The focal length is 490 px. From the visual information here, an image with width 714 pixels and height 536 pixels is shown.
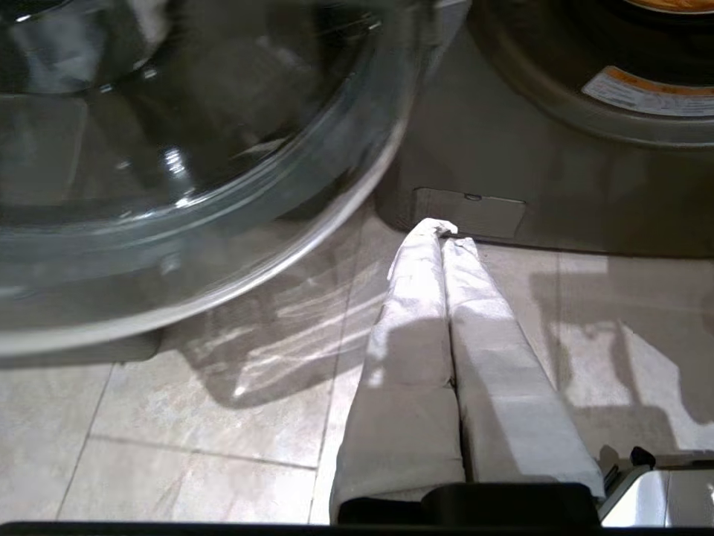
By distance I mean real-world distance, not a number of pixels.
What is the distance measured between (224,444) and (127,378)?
184mm

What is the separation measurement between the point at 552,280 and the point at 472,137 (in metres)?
0.320

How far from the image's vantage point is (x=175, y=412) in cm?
72.0

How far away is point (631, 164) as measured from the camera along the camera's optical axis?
22.47 inches

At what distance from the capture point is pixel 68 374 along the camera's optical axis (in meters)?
0.755

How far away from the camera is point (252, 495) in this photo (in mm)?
664

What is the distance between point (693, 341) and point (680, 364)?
0.048 m

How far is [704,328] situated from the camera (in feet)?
2.351

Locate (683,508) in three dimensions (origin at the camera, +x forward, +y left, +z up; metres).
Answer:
(0.405, -0.291, -0.215)

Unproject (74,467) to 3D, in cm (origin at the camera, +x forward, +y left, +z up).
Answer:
(69.7, 39.1, -27.7)

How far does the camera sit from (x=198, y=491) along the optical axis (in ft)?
2.200

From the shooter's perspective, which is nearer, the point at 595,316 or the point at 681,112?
the point at 681,112

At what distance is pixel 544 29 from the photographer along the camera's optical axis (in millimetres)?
464

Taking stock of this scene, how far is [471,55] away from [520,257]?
404 mm

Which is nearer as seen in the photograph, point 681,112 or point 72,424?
point 681,112

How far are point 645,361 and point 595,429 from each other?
137 mm

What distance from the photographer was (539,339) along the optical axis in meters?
0.730

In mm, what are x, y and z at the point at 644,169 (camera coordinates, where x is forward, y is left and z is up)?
(576, -357, 123)

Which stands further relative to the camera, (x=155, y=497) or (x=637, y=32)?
(x=155, y=497)

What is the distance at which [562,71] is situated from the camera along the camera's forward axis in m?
0.500

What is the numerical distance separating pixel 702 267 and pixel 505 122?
19.23 inches
